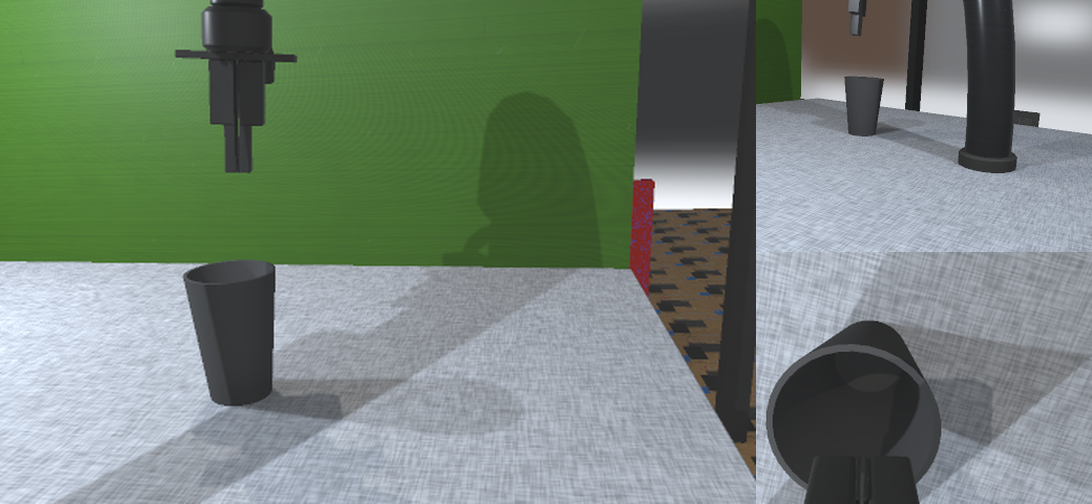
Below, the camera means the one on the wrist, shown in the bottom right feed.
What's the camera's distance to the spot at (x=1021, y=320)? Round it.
Around 0.27 m
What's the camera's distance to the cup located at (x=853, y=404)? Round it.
Around 0.26 m
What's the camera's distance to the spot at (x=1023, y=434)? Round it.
Around 0.30 m
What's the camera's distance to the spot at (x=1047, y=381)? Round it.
Around 0.29 m
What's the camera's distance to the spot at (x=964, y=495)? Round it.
Around 0.32 m
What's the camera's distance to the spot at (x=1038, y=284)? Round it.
Around 0.27 m
